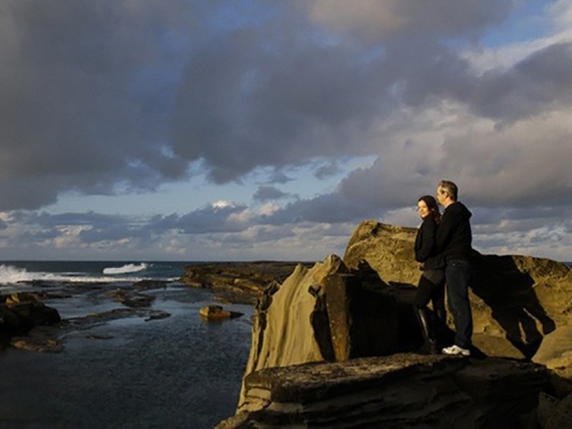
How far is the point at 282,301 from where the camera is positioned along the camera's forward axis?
1009 centimetres

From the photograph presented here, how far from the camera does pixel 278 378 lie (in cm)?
627

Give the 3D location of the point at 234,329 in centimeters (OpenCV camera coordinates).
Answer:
(-284, 635, 2855)

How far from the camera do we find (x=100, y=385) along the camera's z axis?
54.5 ft

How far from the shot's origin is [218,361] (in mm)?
20439

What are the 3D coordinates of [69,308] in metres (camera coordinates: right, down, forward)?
(-15.89, 6.89, 37.82)

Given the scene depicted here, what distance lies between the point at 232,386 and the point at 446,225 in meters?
10.8

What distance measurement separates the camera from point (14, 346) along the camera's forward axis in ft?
73.3

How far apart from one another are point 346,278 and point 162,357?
1463 cm

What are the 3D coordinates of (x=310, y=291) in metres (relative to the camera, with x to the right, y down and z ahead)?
(0.43, 1.33, 9.00)

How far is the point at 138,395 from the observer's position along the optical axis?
15.7 m

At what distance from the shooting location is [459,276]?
8.38 meters

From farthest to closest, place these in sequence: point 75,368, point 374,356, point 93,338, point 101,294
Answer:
point 101,294 → point 93,338 → point 75,368 → point 374,356

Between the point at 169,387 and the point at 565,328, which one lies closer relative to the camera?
the point at 565,328

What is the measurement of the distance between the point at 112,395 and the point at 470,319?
11569 millimetres

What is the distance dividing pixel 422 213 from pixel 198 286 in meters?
61.4

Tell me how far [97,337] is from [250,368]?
16.5 m

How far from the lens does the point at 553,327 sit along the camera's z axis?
405 inches

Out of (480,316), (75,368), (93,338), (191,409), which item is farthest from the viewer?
(93,338)

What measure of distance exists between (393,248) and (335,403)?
18.1 feet

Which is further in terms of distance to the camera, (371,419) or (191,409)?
(191,409)

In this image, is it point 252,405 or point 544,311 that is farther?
point 544,311

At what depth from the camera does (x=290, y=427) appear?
568 centimetres
